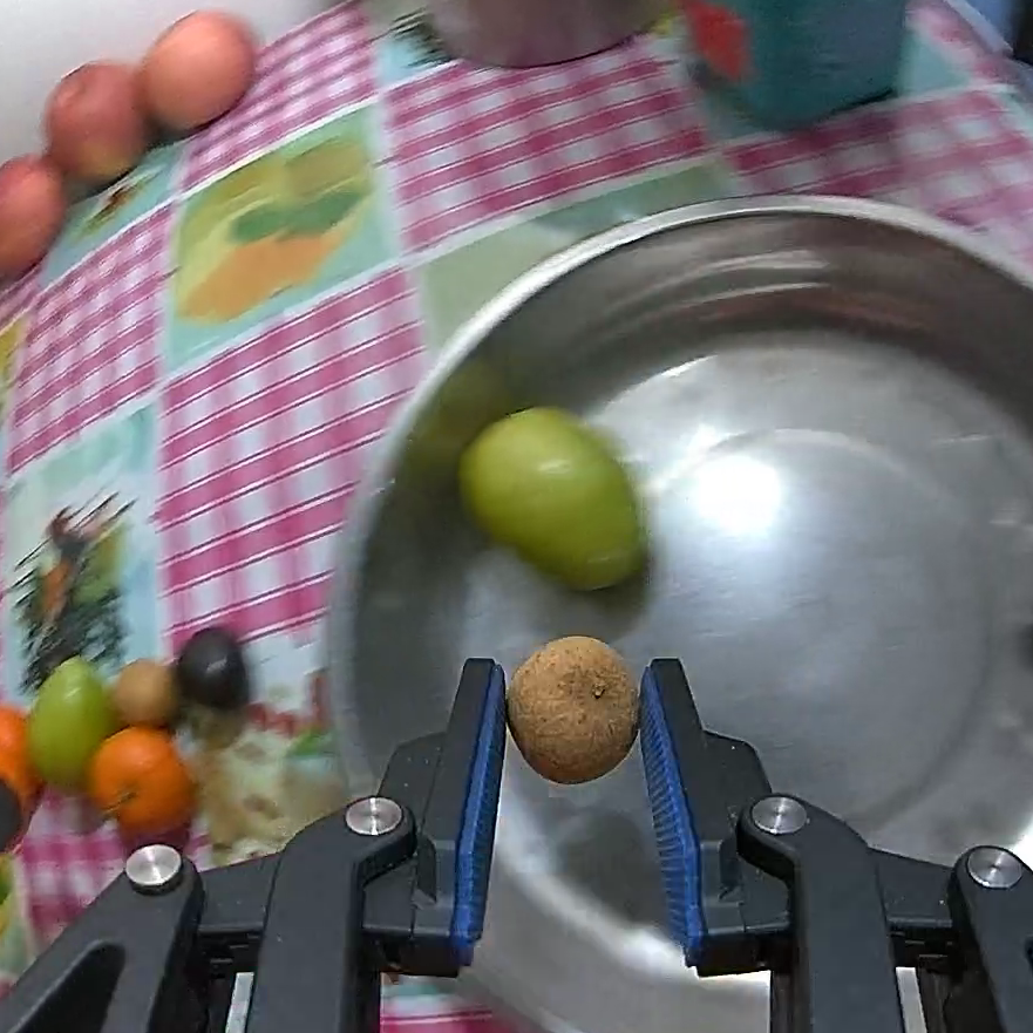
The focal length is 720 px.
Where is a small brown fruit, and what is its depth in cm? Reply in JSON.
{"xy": [575, 726], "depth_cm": 12.2}
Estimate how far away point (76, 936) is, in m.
0.053
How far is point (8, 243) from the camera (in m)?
0.330
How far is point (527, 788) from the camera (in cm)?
18.5
